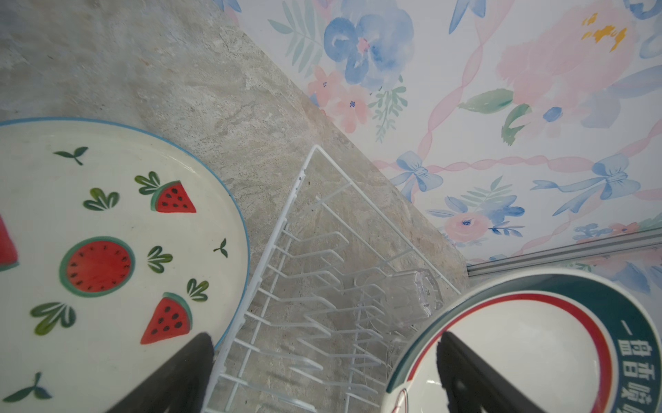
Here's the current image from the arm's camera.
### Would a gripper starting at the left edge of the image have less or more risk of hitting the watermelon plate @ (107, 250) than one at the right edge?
more

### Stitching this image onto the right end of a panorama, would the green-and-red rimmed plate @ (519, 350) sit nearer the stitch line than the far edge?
no

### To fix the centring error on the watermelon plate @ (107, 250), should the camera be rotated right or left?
left

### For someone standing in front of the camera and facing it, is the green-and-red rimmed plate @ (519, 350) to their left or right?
left

